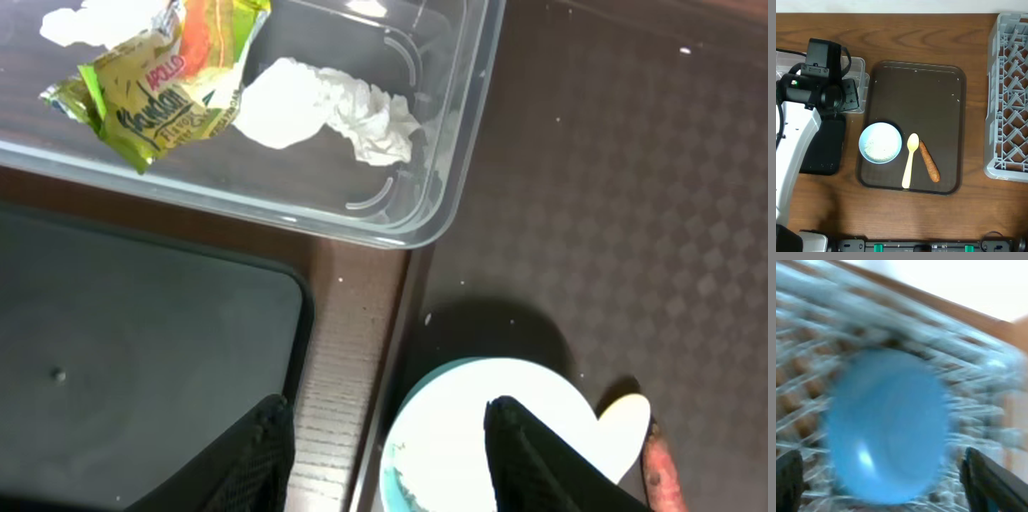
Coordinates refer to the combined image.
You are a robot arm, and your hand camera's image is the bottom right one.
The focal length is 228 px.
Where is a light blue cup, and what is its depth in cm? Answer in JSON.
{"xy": [888, 425], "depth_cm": 25.6}
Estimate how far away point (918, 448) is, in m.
0.272
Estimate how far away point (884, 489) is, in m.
0.255
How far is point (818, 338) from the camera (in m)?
0.330
